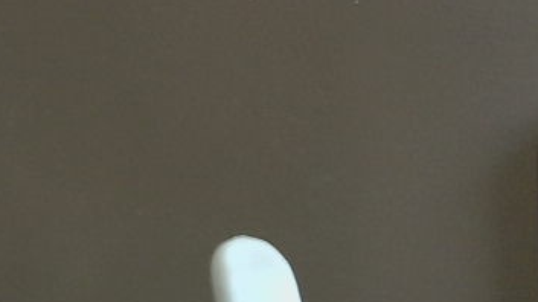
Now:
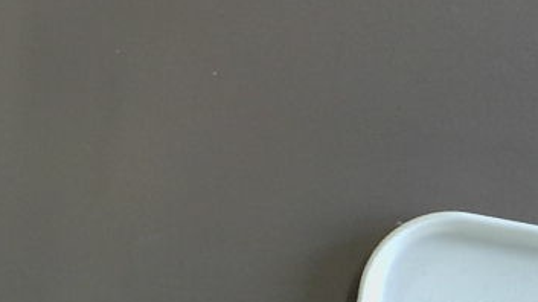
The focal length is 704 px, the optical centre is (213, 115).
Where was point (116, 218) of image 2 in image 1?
[284, 165]
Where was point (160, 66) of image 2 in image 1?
[300, 4]
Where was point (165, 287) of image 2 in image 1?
[348, 225]
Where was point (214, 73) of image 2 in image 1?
[358, 1]
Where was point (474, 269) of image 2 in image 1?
out of view
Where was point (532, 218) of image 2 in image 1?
out of view
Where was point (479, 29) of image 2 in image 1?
out of view
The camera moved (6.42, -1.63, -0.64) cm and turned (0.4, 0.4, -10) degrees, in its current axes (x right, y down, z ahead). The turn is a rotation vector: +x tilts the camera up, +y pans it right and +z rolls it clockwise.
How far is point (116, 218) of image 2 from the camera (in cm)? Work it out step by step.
In image 1: (284, 165)
Lens distortion: small
With the camera's turn undone = (284, 165) rotated by (-0.4, -0.4, 10) degrees = (269, 181)
Parallax in x = 269 − 116 = 153 px
Pixels from centre = 269 − 213 = 56 px
Depth = (focal length × move right − pixels from centre × move ahead) / parallax = (704 × 6.42 − 56 × (-0.64)) / 153 = (4519.68 − (-35.84)) / 153 = 4555.52 / 153 = 29.8 cm
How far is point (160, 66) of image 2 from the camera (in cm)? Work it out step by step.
In image 1: (300, 4)
Lens distortion: small
With the camera's turn undone = (300, 4) rotated by (-0.4, -0.4, 10) degrees = (312, 25)
Parallax in x = 312 − 160 = 152 px
Pixels from centre = 312 − 213 = 99 px
Depth = (focal length × move right − pixels from centre × move ahead) / parallax = (704 × 6.42 − 99 × (-0.64)) / 152 = (4519.68 − (-63.36)) / 152 = 4583.04 / 152 = 30.2 cm
